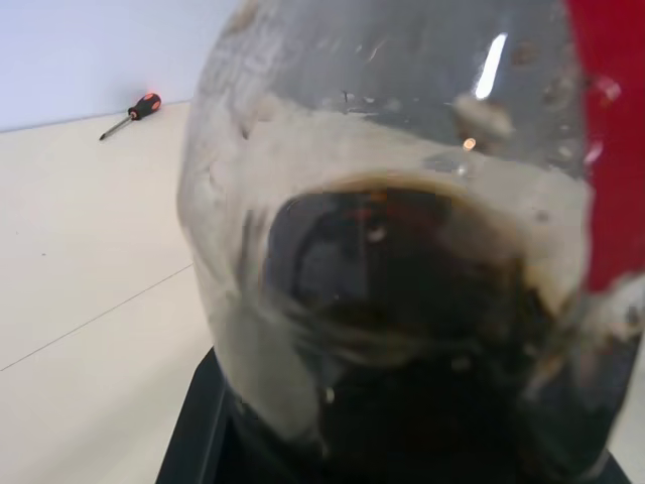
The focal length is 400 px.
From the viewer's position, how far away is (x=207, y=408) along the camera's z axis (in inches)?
2.88

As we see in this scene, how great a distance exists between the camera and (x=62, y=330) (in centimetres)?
26.0

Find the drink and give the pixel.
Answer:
(402, 332)

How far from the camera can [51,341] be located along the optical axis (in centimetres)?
25.2

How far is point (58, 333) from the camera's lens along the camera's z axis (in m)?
0.258

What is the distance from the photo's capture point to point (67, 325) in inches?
10.39

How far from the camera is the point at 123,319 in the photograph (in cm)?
27.3
